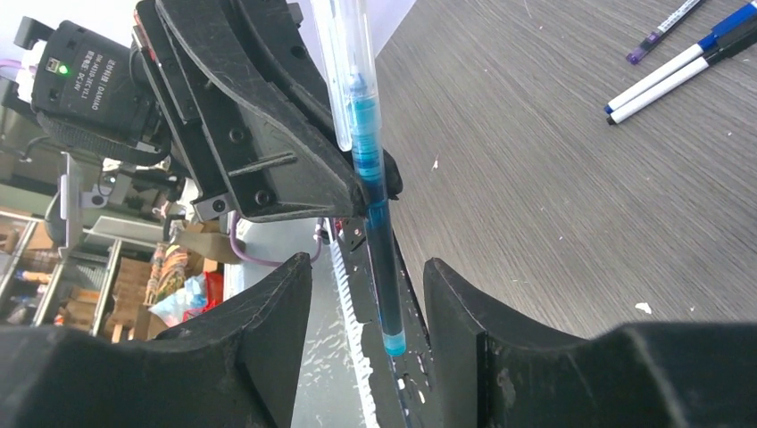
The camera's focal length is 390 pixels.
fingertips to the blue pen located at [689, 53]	307 mm
